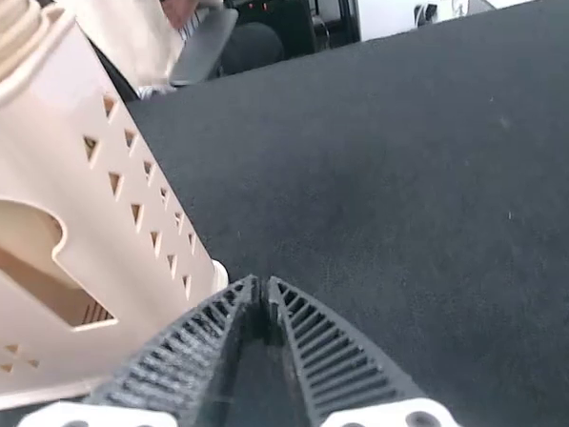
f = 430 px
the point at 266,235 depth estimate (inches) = 10.7
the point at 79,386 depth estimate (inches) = 9.0
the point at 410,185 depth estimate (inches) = 10.5
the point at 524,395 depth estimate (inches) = 6.9
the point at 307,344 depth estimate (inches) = 3.9
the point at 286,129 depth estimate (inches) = 13.4
